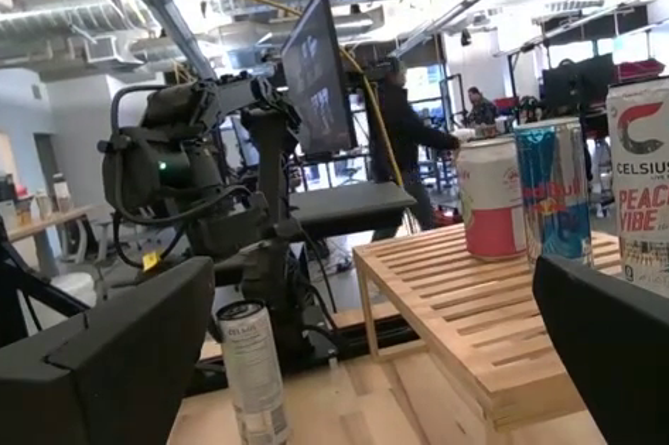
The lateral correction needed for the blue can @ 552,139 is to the right.
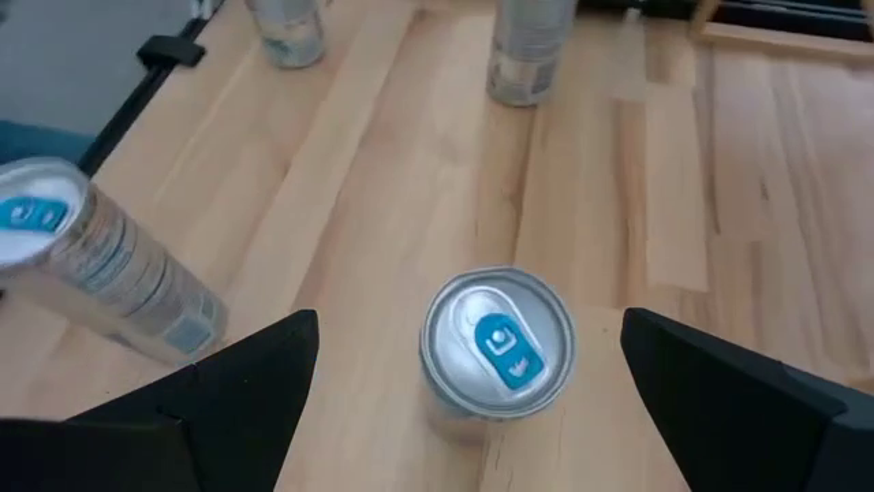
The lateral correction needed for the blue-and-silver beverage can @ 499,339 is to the right.
